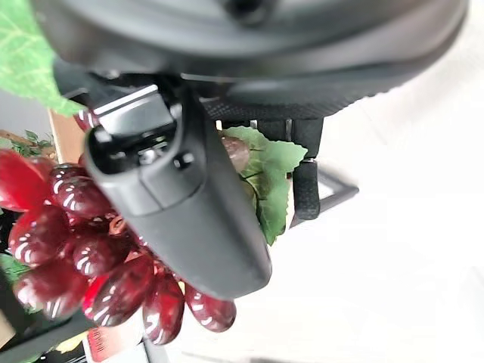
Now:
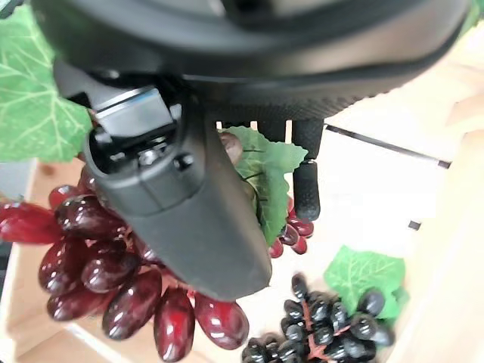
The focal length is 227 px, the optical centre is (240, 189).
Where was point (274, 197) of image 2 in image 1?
moved
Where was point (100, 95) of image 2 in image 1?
moved
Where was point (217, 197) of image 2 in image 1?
on the gripper
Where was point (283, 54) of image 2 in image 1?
on the gripper
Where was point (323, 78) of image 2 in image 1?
on the gripper
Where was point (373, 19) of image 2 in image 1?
on the gripper
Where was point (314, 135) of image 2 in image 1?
on the gripper
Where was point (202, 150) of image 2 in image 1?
on the gripper
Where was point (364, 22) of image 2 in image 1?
on the gripper
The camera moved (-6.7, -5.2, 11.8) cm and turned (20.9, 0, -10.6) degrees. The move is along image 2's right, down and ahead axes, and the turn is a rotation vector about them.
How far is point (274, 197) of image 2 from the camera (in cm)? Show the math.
In image 1: it moved, so can't triangulate
Depth by eye ≈ 11.0 cm
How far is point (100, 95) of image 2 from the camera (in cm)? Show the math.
In image 1: it moved, so can't triangulate
Depth by eye ≈ 5.1 cm
